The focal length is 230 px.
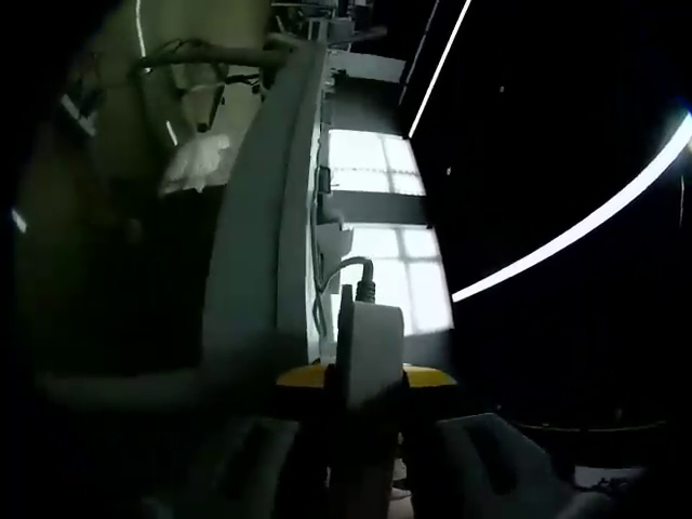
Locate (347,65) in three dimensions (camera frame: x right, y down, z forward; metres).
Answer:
(-0.295, -4.579, 3.882)

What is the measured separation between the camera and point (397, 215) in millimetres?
3504

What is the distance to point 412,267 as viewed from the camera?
322.1 cm

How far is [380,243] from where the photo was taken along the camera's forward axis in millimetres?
3276

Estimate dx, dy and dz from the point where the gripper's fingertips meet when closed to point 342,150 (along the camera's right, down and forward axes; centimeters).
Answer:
(-33.8, -212.7, 383.8)

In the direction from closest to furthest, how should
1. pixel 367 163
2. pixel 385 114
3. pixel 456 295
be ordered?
pixel 456 295
pixel 367 163
pixel 385 114

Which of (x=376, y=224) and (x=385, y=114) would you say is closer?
(x=376, y=224)

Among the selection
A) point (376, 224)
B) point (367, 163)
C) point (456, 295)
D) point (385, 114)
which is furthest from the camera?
point (385, 114)

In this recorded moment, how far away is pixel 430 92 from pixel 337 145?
2.057m

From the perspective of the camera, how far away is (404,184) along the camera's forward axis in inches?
153.06

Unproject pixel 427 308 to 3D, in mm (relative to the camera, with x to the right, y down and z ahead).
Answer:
(932, 671, 2994)

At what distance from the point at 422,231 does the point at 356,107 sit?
3.437 meters

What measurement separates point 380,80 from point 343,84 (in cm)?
106.9

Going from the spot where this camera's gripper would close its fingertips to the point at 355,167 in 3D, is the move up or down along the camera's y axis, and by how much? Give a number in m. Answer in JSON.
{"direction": "up", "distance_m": 1.719}

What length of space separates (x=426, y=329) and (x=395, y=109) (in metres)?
5.025

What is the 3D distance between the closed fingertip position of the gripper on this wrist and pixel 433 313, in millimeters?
3106

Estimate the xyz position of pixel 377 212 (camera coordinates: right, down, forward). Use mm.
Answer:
(275, -737, 3458)

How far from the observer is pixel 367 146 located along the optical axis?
413.9 centimetres

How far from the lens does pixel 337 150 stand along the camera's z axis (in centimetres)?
394.1

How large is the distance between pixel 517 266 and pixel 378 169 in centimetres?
305.2

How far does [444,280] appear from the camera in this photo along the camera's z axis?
126.98 inches

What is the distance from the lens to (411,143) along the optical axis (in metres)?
4.358

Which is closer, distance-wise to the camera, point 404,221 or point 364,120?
point 404,221

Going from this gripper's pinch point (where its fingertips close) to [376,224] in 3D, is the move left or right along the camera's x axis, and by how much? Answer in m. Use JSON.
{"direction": "right", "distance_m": 0.252}

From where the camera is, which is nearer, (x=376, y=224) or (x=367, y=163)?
(x=376, y=224)

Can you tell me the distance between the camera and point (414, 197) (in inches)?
147.19

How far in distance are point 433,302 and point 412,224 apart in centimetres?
125.3
